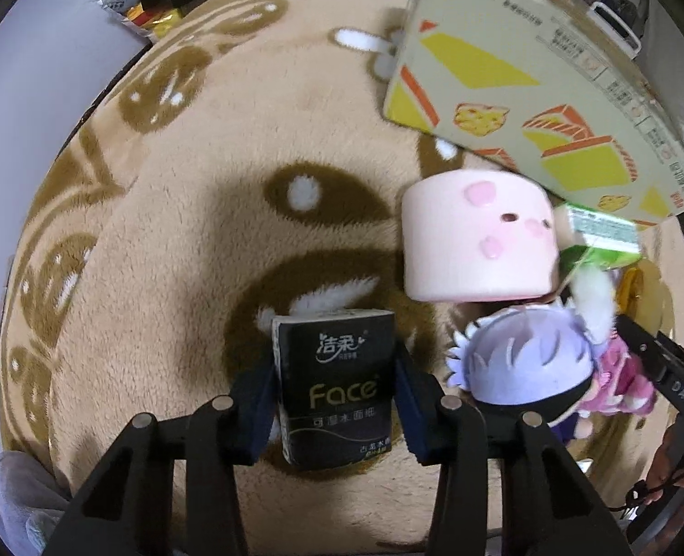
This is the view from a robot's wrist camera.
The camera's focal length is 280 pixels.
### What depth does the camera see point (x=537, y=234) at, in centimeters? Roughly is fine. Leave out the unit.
8

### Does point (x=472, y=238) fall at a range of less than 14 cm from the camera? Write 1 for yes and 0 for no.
1

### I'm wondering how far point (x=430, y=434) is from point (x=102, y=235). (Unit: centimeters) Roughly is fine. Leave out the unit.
18

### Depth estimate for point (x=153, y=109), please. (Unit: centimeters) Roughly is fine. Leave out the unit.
14

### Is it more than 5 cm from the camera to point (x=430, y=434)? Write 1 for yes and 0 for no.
1

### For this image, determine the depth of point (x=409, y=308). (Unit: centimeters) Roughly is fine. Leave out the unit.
12

